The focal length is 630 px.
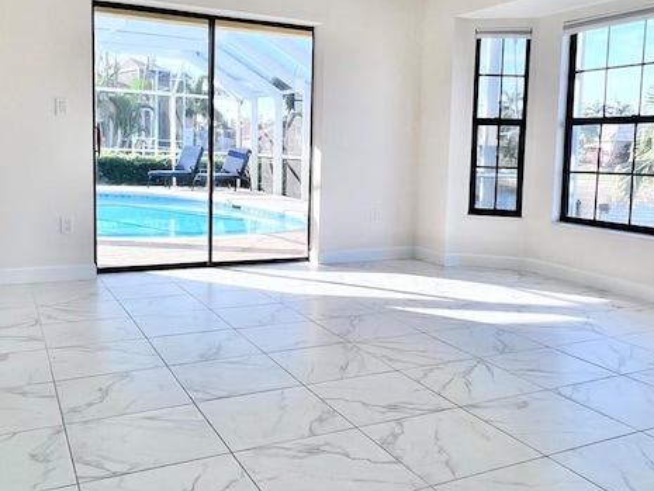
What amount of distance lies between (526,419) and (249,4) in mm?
4082

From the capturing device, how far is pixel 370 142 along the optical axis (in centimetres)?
591

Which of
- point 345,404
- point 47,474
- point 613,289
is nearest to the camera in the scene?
point 47,474

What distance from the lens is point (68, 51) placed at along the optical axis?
15.4 ft

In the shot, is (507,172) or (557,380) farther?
(507,172)

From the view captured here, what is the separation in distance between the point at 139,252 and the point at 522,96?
12.9 ft

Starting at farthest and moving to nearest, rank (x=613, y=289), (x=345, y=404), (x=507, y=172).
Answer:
(x=507, y=172) > (x=613, y=289) > (x=345, y=404)

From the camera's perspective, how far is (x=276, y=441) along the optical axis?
2.33 m

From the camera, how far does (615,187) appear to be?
495 cm

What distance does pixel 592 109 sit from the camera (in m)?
5.09

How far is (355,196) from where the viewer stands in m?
5.93

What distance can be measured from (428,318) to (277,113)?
3930mm

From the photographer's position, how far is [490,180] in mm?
5819

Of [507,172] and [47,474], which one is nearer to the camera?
[47,474]

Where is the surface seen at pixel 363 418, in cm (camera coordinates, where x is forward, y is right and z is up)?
(253, 15, -68)

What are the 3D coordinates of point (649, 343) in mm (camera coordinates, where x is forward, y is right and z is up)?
(3555, 1854, -566)

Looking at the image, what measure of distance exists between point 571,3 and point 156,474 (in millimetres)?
4610

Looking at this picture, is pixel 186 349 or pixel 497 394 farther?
pixel 186 349

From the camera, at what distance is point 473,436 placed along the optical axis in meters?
2.38

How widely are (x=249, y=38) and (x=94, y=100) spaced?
238 cm

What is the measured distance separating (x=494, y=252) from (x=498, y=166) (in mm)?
804

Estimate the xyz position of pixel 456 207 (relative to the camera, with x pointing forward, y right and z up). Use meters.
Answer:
(5.82, 1.22, 0.36)

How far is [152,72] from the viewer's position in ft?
21.9
